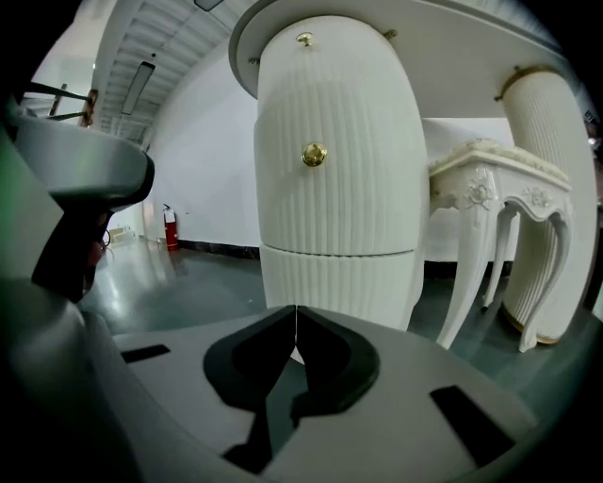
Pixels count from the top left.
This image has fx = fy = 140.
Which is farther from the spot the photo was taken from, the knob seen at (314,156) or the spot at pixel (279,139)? the spot at pixel (279,139)
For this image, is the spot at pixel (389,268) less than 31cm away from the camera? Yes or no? yes
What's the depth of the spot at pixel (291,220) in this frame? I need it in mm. 178mm
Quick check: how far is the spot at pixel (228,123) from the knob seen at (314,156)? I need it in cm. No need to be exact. 117cm
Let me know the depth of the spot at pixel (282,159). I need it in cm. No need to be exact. 17cm
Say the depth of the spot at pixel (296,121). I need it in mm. 146mm
